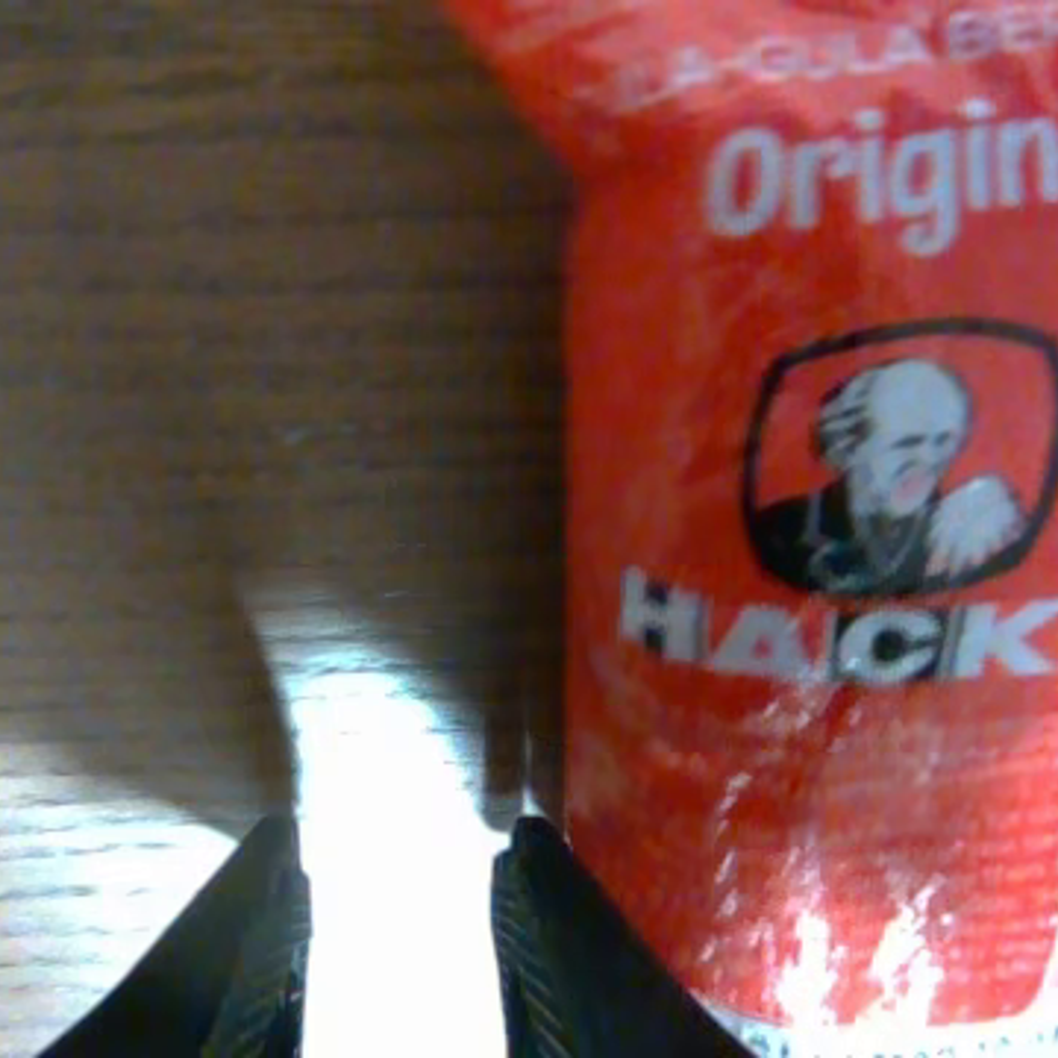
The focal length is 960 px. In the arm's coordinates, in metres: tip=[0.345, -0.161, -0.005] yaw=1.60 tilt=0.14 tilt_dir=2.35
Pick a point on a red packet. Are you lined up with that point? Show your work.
Red packet: pixel (950, 248)
Spot straight below the gripper: (378, 836)
Offset right in the image ≈ 0.028 m
Offset up in the image ≈ 0.061 m
Image right, in the arm's axes = (cos(yaw), sin(yaw)) = (cos(1.60), sin(1.60)) = (-0.029, 1.000)
Image up, in the arm's axes = (-sin(yaw), cos(yaw)) = (-1.000, -0.029)
Move = offset right × image right + offset up × image up = 0.028 × (-0.029, 1.000) + 0.061 × (-1.000, -0.029) = (-0.062, 0.026) m
New position = tip + move = (0.345, -0.161) + (-0.062, 0.026) = (0.283, -0.135) m
Distance to move = √((-0.062)² + 0.026²) = 0.067 m
Lined up (within 0.02 m)? 0.067 ≥ 0.02, so no
